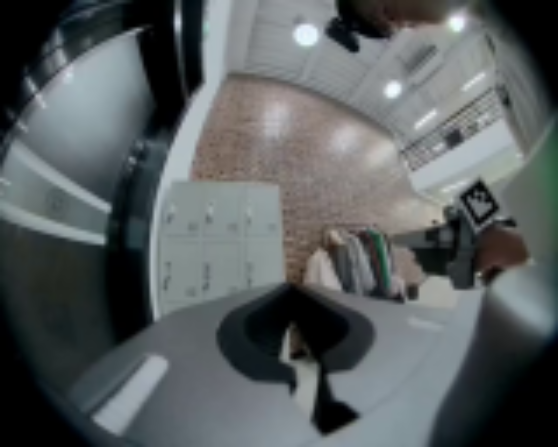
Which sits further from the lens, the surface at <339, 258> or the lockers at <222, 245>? I'd go with the surface at <339, 258>.
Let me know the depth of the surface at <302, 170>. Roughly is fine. 1.7 m.
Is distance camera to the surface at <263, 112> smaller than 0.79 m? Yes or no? No
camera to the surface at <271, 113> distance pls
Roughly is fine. About 1.9 m from the camera.
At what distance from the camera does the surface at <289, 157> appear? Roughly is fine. About 1.7 m.
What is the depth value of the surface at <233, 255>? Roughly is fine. Estimated at 0.8 m.
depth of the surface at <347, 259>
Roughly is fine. Its depth is about 1.1 m.
